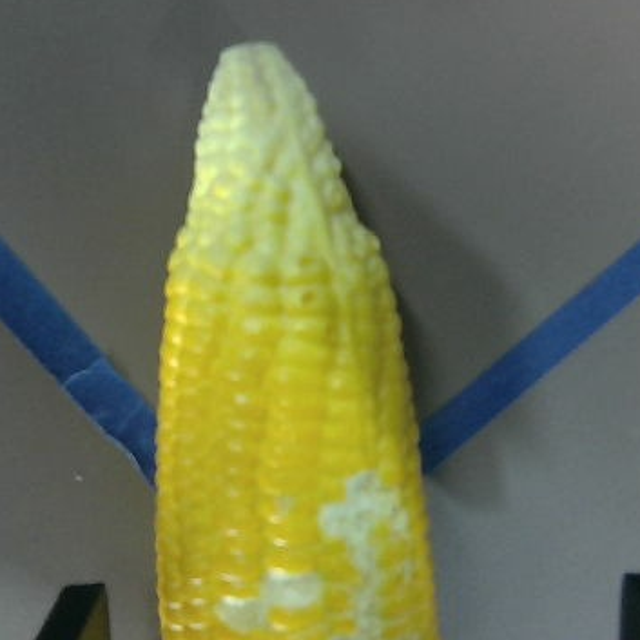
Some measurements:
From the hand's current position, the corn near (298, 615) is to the left.
